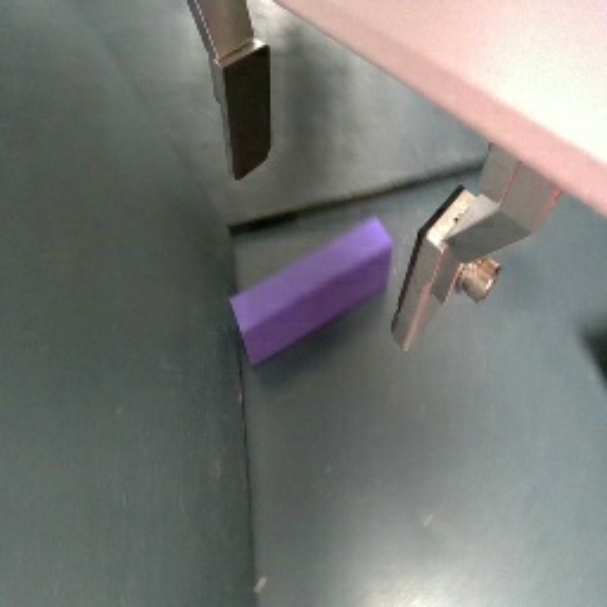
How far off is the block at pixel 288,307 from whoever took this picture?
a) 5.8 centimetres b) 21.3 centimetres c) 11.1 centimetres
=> b
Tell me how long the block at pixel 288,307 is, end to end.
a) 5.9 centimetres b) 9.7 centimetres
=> b
